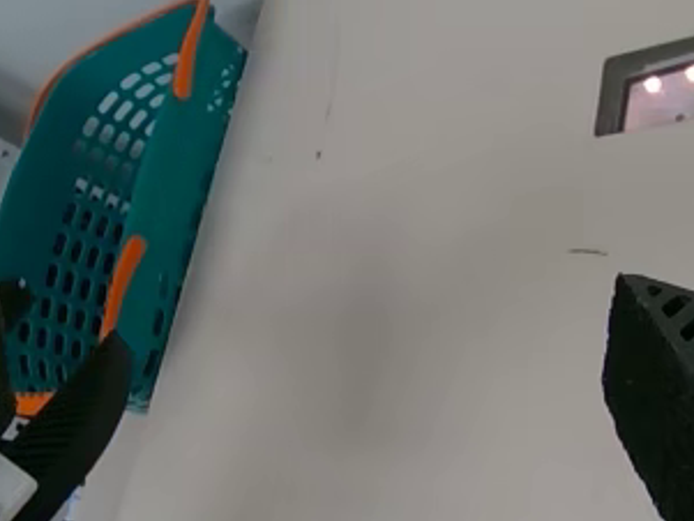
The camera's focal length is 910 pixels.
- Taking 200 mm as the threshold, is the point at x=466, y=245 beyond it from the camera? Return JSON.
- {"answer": true}
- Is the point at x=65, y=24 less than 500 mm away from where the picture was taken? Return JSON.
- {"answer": false}
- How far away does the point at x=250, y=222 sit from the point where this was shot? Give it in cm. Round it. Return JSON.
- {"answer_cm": 71}
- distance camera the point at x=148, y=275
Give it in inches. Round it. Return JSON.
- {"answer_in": 28}
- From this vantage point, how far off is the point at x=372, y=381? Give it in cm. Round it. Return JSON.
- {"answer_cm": 56}
